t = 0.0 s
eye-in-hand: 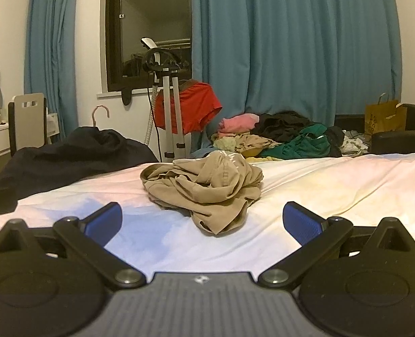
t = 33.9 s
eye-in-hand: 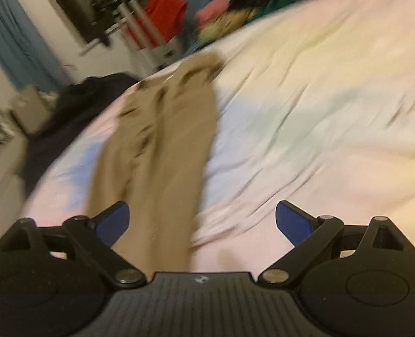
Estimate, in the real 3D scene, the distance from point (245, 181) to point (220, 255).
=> 0.09 m
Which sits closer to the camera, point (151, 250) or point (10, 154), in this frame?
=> point (151, 250)
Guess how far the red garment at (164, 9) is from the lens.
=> 1.12 m
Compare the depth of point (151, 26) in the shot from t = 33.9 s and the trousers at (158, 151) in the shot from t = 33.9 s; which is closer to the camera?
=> the trousers at (158, 151) in the shot from t = 33.9 s
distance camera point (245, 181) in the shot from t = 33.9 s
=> 0.29 m
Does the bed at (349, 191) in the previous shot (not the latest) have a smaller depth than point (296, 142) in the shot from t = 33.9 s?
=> no
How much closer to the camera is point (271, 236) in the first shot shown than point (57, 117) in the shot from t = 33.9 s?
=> 0.23 m
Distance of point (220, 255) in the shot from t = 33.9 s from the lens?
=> 0.24 m
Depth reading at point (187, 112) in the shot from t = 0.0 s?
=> 1.36 m
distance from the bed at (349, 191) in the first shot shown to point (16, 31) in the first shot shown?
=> 2.42 m
